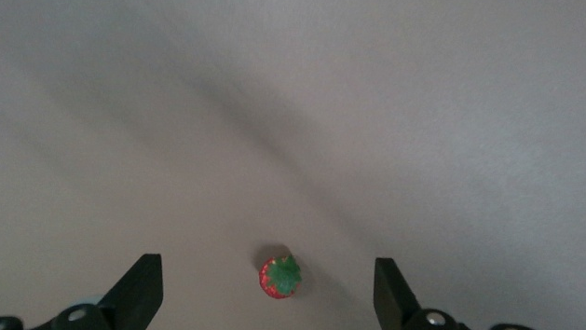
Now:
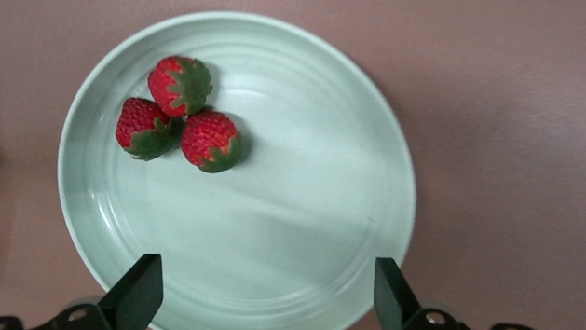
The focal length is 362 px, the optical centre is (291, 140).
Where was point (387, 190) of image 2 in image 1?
out of view
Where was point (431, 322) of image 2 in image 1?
on the gripper
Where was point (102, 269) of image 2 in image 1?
out of view
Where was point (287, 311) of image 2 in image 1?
out of view
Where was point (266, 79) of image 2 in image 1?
out of view
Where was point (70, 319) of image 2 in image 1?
on the gripper
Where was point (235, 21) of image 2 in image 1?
out of view
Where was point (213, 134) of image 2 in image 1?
out of view
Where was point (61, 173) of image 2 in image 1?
out of view
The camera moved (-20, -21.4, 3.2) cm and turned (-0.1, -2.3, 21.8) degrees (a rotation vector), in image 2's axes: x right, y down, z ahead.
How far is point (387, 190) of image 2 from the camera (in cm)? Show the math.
In image 1: out of view, so can't triangulate
Depth by eye ≈ 19.6 cm
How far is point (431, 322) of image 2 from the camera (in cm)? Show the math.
In image 1: it moves with the camera, so can't triangulate
Depth by eye ≈ 10.3 cm
